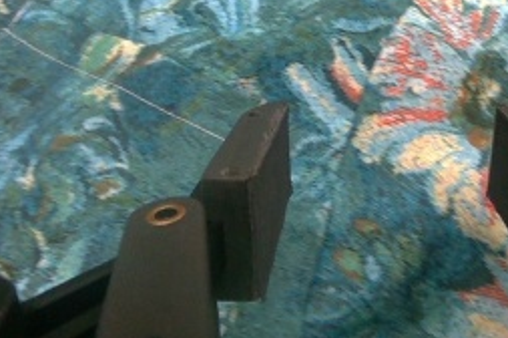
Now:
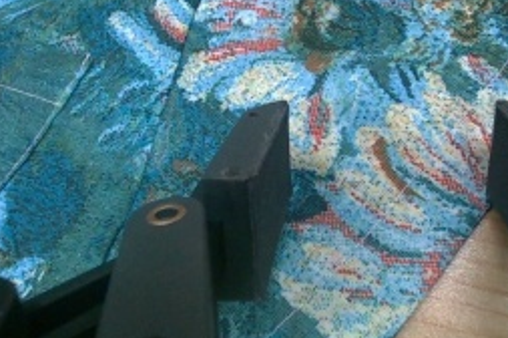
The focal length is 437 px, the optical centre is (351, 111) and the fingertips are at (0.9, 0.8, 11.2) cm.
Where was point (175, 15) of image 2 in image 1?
[353, 75]
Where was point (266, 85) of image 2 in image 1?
[434, 154]
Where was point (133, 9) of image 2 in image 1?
[311, 63]
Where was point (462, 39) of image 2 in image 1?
out of view
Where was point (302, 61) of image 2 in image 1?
[465, 135]
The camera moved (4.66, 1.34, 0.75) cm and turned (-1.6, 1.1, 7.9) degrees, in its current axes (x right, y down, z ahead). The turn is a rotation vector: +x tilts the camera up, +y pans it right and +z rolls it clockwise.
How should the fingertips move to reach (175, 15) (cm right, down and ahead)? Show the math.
Same point in image 1: (353, 75)
Lens distortion: small
With the camera's turn undone = (353, 75) rotated by (1.6, -1.1, -7.9) degrees = (339, 63)
Shift in x = 339 − 175 = 164 px
Pixels from centre = 339 − 351 = -12 px
Depth = (focal length × move right − pixels from centre × move ahead) ÷ shift = (437 × 4.66 − (-12) × 0.75) ÷ 164 = (2036.42 − (-9)) ÷ 164 = 2045.42 ÷ 164 = 12.5 cm
Right of the camera = (x − centre x) × depth ÷ focal length = (175 − 351) × 12.5 ÷ 437 = -5.0 cm
Down from the camera = (y − centre y) × depth ÷ focal length = (15 − 111) × 12.5 ÷ 437 = -2.7 cm
From the fingertips = (right, down, depth) − fingertips = (-5.0, -2.7, 12.5) − (0.9, 0.8, 11.2) = (-5.9, -3.5, 1.3) cm
Between the fingers? no
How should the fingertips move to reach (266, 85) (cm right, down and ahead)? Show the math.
Same point in image 1: (434, 154)
Lens distortion: small
With the camera's turn undone = (434, 154) rotated by (1.6, -1.1, -7.9) degrees = (429, 130)
Shift in x = 429 − 266 = 163 px
Pixels from centre = 429 − 351 = 78 px
Depth = (focal length × move right − pixels from centre × move ahead) ÷ shift = (437 × 4.66 − 78 × 0.75) ÷ 163 = (2036.42 − 58.5) ÷ 163 = 1977.92 ÷ 163 = 12.1 cm
Right of the camera = (x − centre x) × depth ÷ focal length = (266 − 351) × 12.1 ÷ 437 = -2.4 cm
Down from the camera = (y − centre y) × depth ÷ focal length = (85 − 111) × 12.1 ÷ 437 = -0.7 cm
From the fingertips = (right, down, depth) − fingertips = (-2.4, -0.7, 12.1) − (0.9, 0.8, 11.2) = (-3.3, -1.5, 0.9) cm
Between the fingers? maybe
